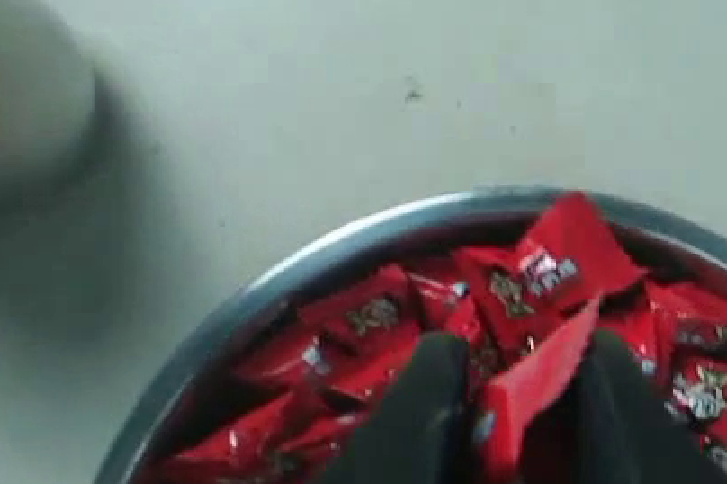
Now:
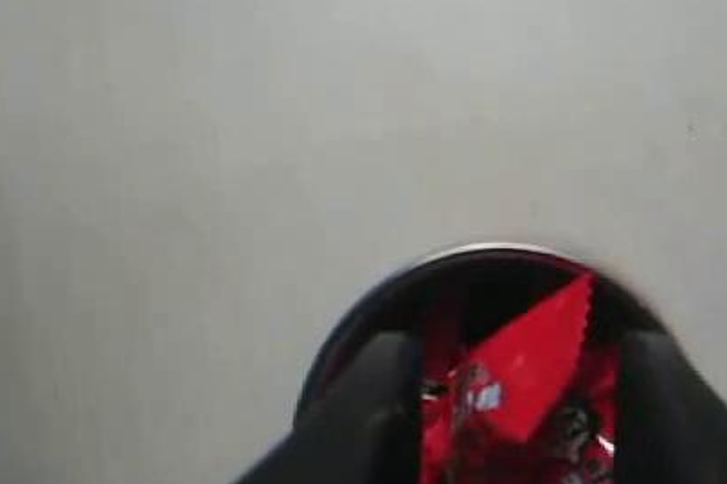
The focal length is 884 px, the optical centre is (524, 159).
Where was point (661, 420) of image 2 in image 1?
on the gripper
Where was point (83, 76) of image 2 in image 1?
out of view
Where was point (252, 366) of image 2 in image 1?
out of view
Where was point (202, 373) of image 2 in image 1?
out of view
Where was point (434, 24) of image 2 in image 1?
out of view
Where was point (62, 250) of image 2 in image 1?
out of view
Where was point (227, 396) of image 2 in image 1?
out of view
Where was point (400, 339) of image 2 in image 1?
on the gripper
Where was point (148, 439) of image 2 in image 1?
out of view
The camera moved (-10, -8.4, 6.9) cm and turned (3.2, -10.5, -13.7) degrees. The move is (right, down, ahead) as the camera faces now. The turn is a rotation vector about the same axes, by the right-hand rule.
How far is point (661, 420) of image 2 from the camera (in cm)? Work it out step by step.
Match in image 1: it moves with the camera, so can't triangulate
Depth by eye ≈ 9.2 cm
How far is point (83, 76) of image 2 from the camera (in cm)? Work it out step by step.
Match in image 1: out of view, so can't triangulate
Depth by eye ≈ 23.8 cm
